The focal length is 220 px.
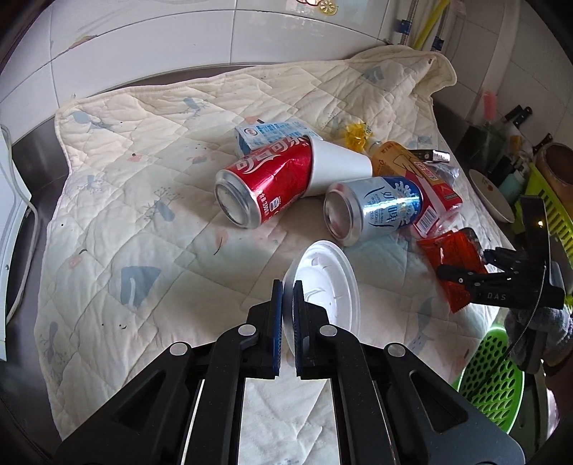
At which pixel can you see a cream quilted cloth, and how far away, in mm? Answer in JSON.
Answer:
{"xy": [150, 200], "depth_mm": 225}

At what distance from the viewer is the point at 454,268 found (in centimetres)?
19.7

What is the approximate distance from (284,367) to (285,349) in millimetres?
15

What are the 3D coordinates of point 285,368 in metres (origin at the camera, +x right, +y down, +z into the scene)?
(-0.002, 0.108, 0.148)

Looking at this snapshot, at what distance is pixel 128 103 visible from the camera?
22.8 centimetres

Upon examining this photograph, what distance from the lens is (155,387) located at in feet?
0.16

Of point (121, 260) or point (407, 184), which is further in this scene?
point (407, 184)

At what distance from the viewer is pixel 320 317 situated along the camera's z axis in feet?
0.29

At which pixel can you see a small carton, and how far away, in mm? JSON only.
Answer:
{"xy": [265, 134], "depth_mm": 271}

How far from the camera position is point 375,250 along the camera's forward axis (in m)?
0.23

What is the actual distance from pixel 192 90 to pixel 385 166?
0.31 meters

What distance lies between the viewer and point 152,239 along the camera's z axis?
196mm

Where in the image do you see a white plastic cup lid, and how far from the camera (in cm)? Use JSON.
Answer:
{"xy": [328, 284], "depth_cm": 14.5}

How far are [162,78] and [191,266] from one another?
0.30 metres

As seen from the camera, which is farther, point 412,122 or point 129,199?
point 412,122

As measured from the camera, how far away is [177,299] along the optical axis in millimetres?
167

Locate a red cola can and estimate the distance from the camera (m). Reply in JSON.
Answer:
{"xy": [265, 184], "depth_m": 0.187}

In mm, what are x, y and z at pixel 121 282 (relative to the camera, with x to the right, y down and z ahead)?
(-157, 49, 161)

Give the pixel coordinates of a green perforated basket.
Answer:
(492, 379)

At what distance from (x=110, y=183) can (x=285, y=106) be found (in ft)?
1.05

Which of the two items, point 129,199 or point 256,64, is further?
point 256,64

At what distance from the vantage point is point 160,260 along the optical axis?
185 mm

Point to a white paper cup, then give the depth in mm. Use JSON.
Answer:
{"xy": [337, 166], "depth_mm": 233}
